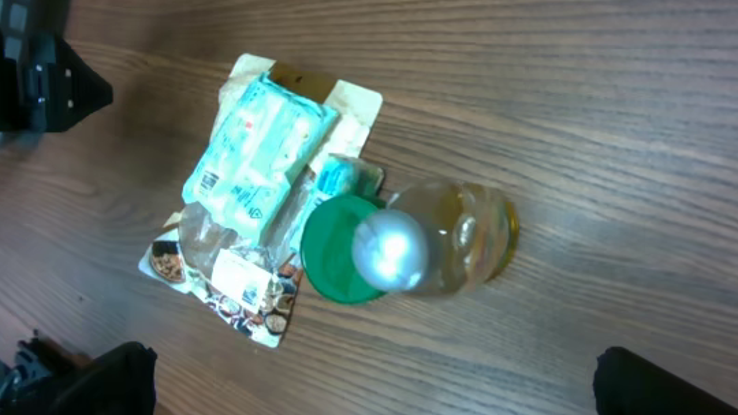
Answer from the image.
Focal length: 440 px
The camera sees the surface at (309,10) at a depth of 383 millimeters.
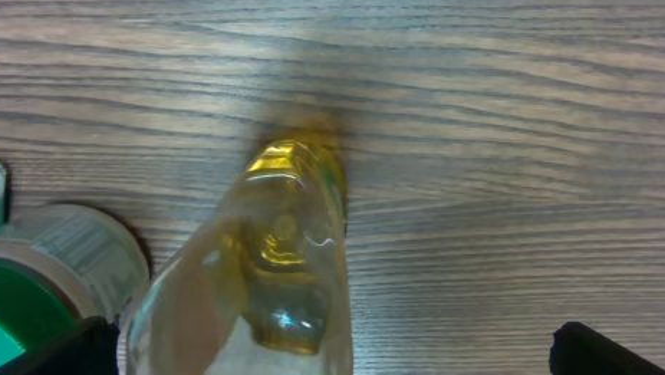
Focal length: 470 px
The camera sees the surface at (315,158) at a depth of 187 millimeters.
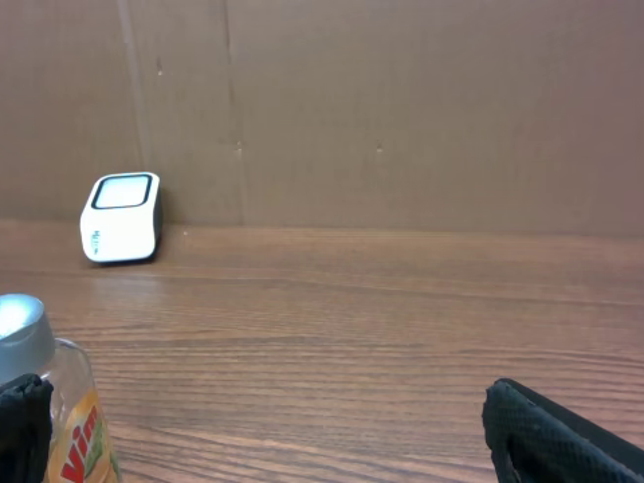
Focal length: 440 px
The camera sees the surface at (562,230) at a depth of 615 millimeters.
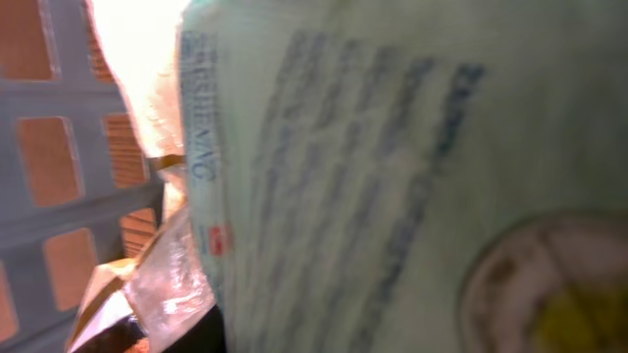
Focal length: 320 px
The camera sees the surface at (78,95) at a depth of 98 millimeters.
